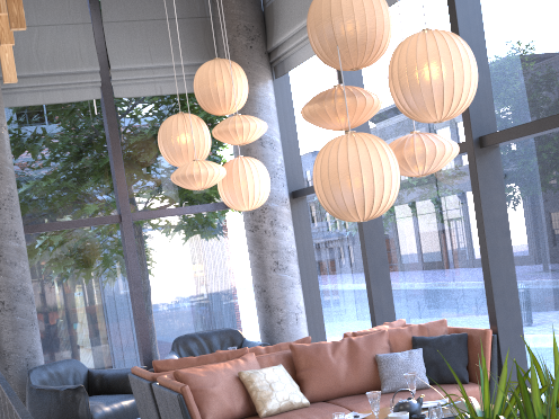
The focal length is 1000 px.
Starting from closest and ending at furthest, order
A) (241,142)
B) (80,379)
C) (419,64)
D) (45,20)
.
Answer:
1. (419,64)
2. (241,142)
3. (80,379)
4. (45,20)

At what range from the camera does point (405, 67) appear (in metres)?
5.09

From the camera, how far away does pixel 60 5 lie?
1014cm

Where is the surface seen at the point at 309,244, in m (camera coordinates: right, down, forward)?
(0.31, 0.37, 10.44)

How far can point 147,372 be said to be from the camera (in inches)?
278

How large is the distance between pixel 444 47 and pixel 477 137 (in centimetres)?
179

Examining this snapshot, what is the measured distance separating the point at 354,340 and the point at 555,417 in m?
3.88

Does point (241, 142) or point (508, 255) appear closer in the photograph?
point (508, 255)

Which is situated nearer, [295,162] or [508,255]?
[508,255]

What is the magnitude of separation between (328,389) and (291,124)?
427cm

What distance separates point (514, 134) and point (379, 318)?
280 centimetres

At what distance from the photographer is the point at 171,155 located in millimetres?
8822

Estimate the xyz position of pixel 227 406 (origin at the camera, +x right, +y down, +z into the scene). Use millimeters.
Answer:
(-339, 1268, 6394)

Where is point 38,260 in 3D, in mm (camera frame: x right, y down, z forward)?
(-2388, 516, 10067)

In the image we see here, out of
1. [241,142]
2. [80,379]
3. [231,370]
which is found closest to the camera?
[231,370]

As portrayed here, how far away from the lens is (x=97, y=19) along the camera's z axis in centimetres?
1024

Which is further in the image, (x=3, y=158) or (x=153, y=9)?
(x=153, y=9)

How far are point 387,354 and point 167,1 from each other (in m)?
5.17

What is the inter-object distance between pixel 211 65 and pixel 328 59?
10.6 ft

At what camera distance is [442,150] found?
5512mm

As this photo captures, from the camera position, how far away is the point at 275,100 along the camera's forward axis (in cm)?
1045

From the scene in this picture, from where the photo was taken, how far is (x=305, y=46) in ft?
31.2

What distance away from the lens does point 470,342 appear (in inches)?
267
